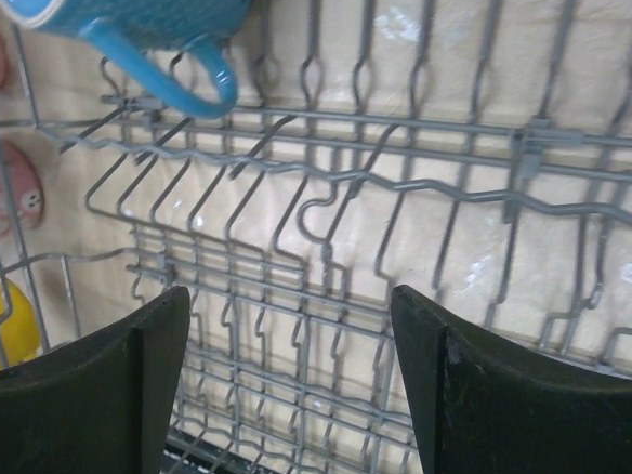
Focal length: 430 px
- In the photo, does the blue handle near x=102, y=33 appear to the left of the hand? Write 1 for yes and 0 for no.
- 1
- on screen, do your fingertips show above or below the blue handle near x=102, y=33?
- In the 2D image, the fingertips are below the blue handle near x=102, y=33.
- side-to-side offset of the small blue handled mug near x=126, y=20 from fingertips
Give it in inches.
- Approximately 2.6 in left.
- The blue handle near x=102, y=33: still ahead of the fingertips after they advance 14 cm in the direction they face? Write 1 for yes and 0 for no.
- 0
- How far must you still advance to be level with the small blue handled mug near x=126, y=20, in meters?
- Roughly 0.100 m ahead of the tips.
